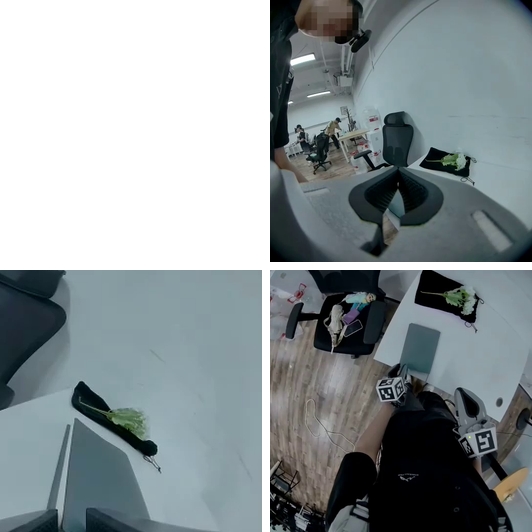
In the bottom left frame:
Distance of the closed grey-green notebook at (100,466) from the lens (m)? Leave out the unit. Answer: 0.199
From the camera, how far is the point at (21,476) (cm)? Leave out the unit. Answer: 9.5
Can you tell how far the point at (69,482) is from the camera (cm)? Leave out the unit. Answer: 12.8
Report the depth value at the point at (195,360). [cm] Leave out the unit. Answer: 67.4
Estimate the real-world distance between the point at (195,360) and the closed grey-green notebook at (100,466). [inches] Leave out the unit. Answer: 24.8
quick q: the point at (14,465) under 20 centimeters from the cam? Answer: yes
